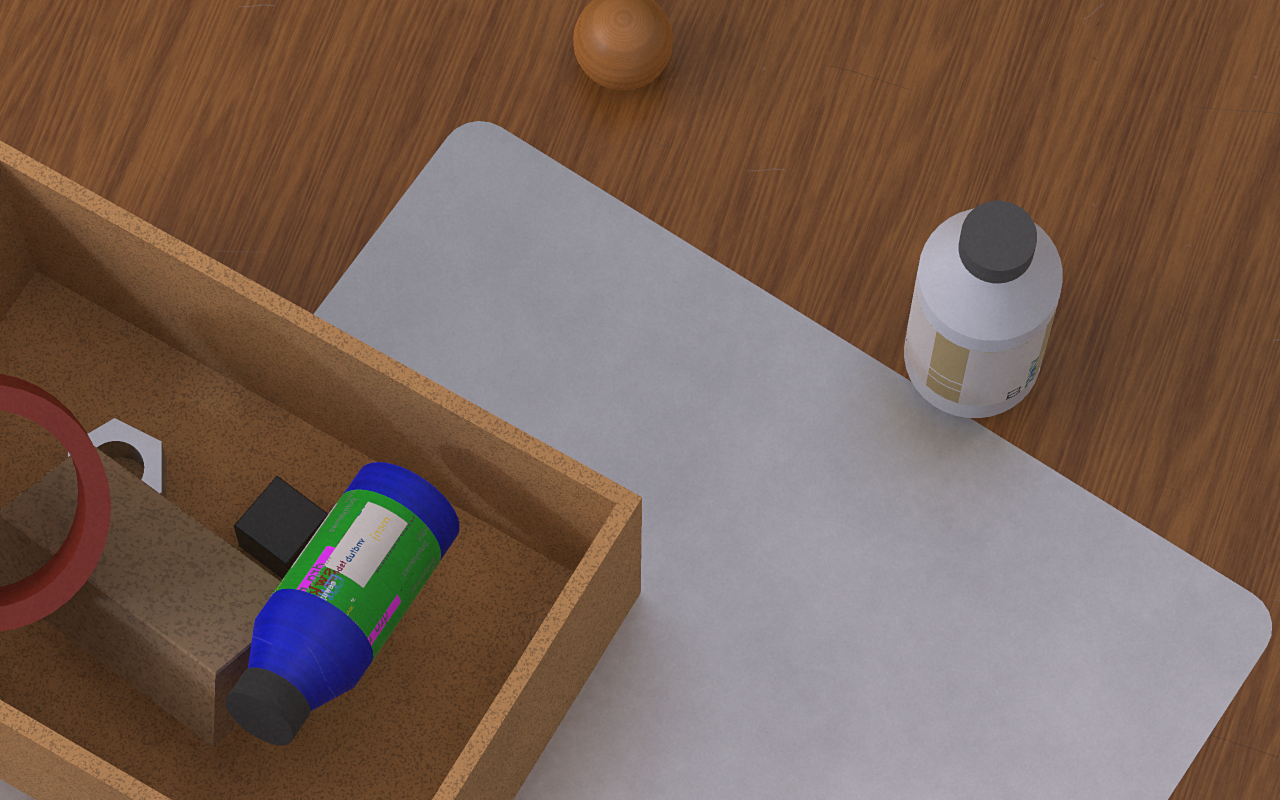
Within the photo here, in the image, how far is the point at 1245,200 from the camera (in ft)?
5.712

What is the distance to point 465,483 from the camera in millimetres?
1651

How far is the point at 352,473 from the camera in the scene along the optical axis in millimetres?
1692

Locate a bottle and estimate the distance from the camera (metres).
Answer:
(982, 310), 1.613 metres

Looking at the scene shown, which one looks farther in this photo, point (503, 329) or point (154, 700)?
point (503, 329)

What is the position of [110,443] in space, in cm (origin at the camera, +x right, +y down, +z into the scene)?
(-21.8, 1.8, 167.7)

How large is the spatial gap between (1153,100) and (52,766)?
56.0 cm

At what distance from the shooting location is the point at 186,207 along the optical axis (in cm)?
173.8

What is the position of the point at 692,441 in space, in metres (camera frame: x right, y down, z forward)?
(0.022, 0.017, 1.701)

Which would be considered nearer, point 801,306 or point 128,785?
point 128,785

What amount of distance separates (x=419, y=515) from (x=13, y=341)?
232 mm

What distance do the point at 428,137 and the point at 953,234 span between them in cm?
25.6

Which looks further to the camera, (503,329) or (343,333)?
(503,329)

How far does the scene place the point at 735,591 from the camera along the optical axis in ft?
5.504

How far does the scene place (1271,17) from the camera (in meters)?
1.772

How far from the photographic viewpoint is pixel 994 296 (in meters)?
1.609

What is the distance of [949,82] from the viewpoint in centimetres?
176.0

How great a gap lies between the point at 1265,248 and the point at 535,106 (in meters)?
0.319
